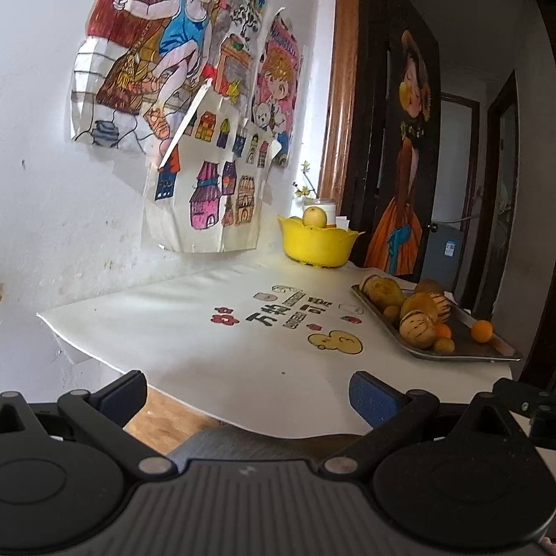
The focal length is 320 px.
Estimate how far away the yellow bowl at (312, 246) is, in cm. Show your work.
Physical span ≈ 16.5 cm
Edge pixels: (282, 236), (350, 251)
Span in the image = sqrt((350 - 282)^2 + (251 - 236)^2) = 70 px
Depth = focal length * physical span / span in the image = 320 * 16.5 / 70 = 75.4 cm
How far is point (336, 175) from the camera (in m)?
0.802
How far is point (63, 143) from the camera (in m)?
0.245
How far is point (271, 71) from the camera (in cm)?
56.3
